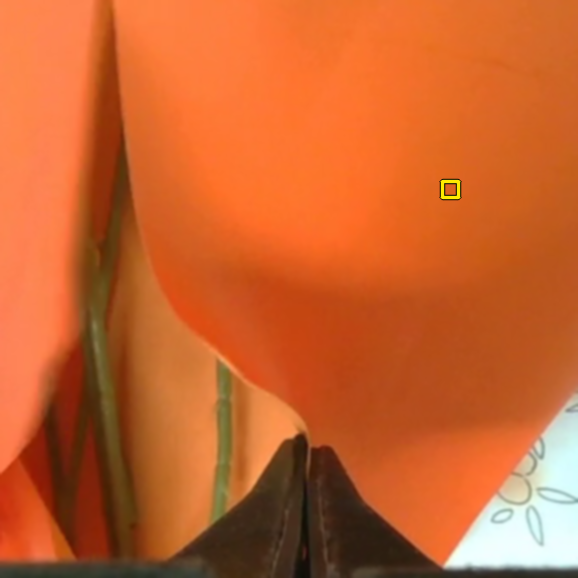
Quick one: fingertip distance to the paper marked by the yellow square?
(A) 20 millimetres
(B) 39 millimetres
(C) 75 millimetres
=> C
